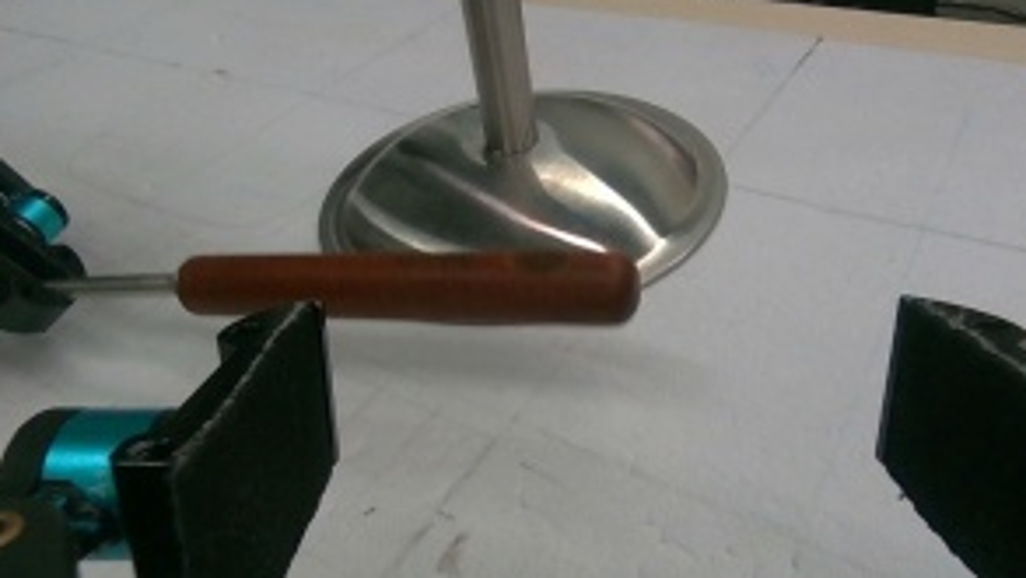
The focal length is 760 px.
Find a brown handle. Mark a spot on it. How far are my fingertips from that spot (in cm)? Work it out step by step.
Where the fingertips would meet: at (587, 373), depth ≈ 11.2 cm
Brown handle: at (495, 289), depth ≈ 18.4 cm
Ahead = object depth - fingertip depth = 18.4 - 11.2 = 7.2 cm
Right of the fingertips ≈ -1.6 cm
Down from the fingertips ≈ -1.5 cm
Straight-line distance = sqrt(ahead^2 + right^2 + down^2) = sqrt(7.2^2 + (-1.6)^2 + (-1.5)^2) = 7.5 cm
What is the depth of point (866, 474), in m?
0.171
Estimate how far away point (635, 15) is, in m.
0.389
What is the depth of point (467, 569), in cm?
16.6
